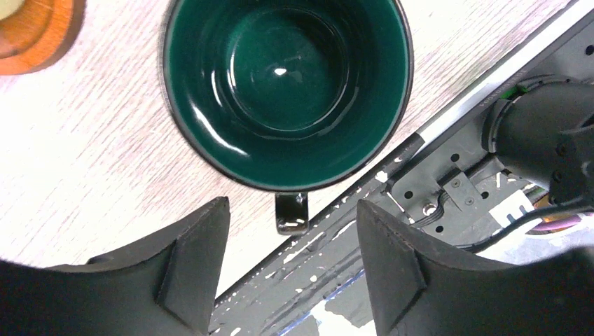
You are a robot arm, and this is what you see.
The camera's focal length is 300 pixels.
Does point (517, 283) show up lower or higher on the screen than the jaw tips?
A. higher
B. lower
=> B
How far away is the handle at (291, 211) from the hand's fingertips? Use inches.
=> 0.5 in
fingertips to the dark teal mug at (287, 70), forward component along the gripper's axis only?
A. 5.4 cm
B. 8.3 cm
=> B
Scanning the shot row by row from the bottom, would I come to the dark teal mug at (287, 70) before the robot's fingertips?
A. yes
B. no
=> B
